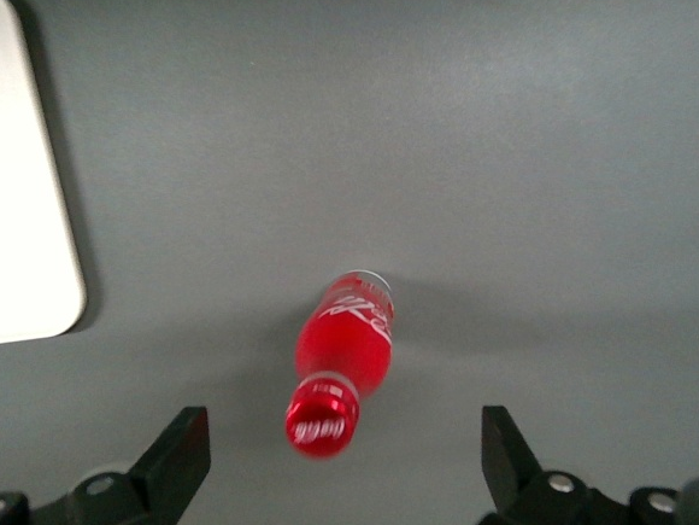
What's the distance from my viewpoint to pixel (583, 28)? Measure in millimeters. 306 millimeters
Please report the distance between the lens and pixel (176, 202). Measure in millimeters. 345 millimeters
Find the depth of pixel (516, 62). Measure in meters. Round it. 0.31 meters
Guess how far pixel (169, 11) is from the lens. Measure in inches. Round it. 13 inches
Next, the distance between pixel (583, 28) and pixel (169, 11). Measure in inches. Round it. 11 inches
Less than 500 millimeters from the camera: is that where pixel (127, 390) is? yes
